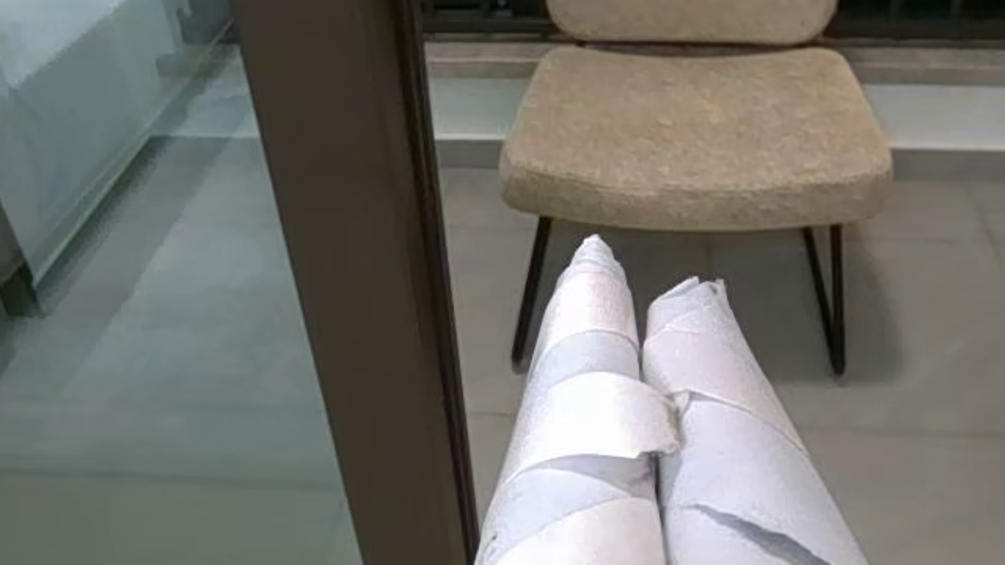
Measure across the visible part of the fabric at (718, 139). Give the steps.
Real size: about 63.6 cm
Edges: (509, 138), (886, 140)
Size in pixels = sqrt((886 - 509)^2 + (140 - 138)^2) = 377 px
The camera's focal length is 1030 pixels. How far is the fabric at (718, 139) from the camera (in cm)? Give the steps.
Distance from the camera = focal length * real size / size in pixels = 1030 * 63.6 / 377 = 173.8 cm
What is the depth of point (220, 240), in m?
0.72
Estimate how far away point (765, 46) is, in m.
2.06
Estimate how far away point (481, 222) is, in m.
2.32
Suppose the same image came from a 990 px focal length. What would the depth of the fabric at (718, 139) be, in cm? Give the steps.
Distance from the camera = focal length * real size / size in pixels = 990 * 63.6 / 377 = 167.0 cm
